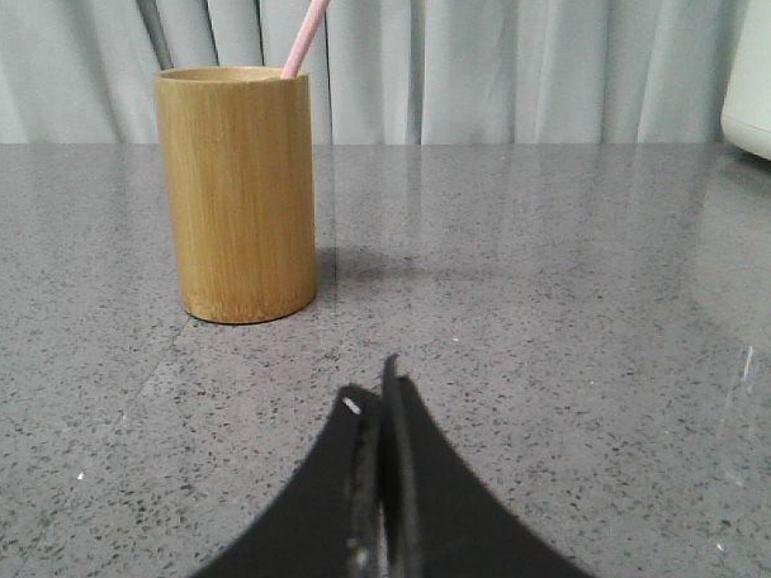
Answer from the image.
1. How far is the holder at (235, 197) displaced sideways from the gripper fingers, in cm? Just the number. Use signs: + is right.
-7.1
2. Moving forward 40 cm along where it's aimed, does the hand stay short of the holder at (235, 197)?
no
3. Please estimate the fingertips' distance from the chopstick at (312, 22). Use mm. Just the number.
242
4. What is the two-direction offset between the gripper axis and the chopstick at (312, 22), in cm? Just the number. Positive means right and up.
[-3.1, 7.2]
